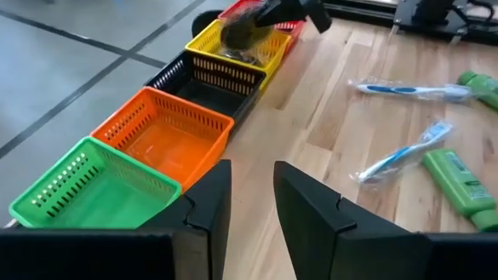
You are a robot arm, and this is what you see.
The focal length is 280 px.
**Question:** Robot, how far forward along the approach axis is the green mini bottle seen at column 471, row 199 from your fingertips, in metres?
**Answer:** 0.159 metres more.

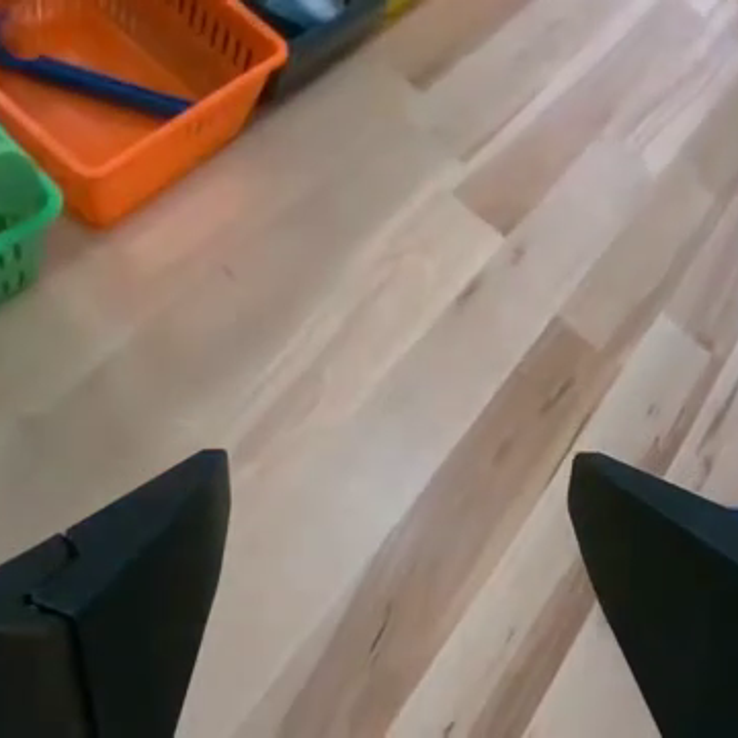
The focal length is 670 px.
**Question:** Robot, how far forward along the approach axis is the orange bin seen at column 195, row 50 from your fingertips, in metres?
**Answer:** 0.257 metres more.

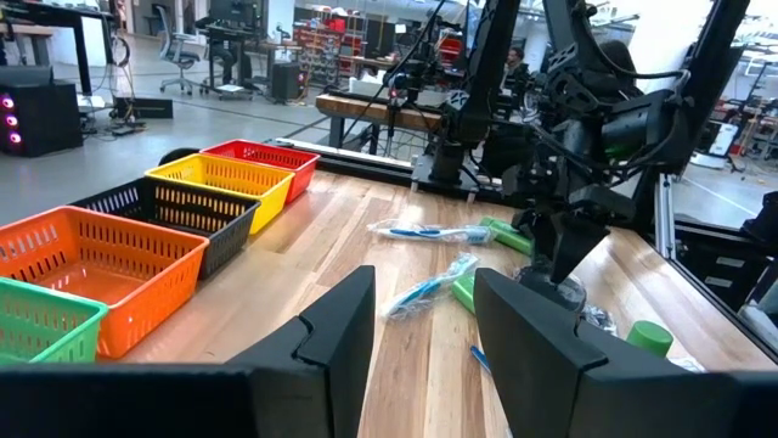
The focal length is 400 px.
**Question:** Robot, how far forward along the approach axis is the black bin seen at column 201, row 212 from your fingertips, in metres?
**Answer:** 0.346 metres more.

